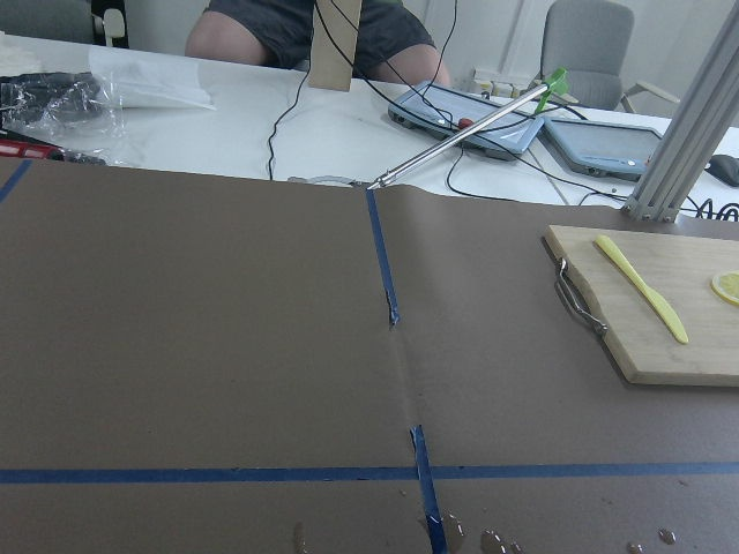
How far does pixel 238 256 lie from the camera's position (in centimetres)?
54.9

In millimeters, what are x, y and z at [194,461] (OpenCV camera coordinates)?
(-121, 125, 371)

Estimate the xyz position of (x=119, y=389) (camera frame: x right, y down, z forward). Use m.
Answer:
(-0.189, 0.083, 0.406)

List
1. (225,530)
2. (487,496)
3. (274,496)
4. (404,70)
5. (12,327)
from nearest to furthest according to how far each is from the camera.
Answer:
(225,530) → (274,496) → (487,496) → (12,327) → (404,70)

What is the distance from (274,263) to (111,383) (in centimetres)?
19.7

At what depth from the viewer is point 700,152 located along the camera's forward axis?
67.6 centimetres

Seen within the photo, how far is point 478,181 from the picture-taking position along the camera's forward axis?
978 millimetres

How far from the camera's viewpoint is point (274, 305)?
50.2 cm

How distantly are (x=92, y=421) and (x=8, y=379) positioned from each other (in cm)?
7.8

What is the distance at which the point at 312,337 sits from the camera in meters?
0.478

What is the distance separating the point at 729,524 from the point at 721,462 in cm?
5.9

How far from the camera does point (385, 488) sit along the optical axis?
14.84 inches

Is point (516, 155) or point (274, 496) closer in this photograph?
point (274, 496)

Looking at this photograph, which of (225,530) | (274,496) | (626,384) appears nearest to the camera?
(225,530)

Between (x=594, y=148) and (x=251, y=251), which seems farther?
(x=594, y=148)

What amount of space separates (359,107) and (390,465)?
933mm

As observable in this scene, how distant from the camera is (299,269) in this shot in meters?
0.548

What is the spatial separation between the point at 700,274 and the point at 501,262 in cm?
23.9

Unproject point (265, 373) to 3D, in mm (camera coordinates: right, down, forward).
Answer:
(-86, 76, 439)

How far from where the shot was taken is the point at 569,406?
463 mm

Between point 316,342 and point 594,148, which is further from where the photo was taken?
point 594,148

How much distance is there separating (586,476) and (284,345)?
26.3 centimetres

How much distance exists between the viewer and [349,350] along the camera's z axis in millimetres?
473
